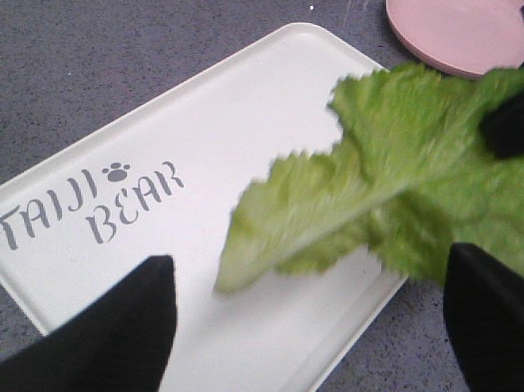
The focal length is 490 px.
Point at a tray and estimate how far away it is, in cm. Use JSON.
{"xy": [160, 140], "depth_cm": 43.0}
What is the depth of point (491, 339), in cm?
9.6
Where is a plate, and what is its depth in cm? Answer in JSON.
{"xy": [454, 20], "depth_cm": 59.6}
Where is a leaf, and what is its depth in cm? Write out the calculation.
Pixel: (399, 183)
Edge pixels: (385, 70), (392, 271)
Apparent size = sqrt((392 - 385)**2 + (271 - 70)**2) = 201 px
Actual size ~ 9.4 cm
Distance from the camera = focal length * actual size / apparent size = 490 * 9.4 / 201 = 22.9 cm
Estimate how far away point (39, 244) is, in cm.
35.9
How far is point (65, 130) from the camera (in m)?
0.43
